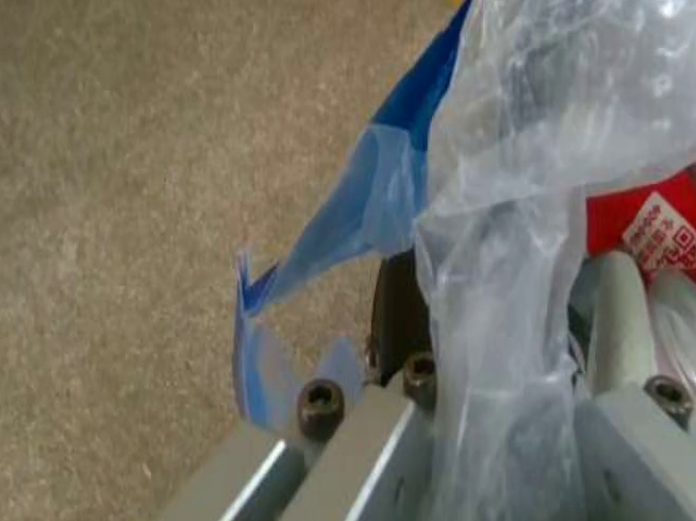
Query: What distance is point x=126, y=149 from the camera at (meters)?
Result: 0.485 m
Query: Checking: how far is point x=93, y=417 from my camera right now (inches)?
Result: 16.4 in
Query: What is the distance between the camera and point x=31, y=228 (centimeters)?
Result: 45.8 cm
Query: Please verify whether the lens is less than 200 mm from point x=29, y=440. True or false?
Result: false
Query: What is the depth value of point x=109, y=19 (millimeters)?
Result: 526 mm
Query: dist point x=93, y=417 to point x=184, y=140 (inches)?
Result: 7.6 in
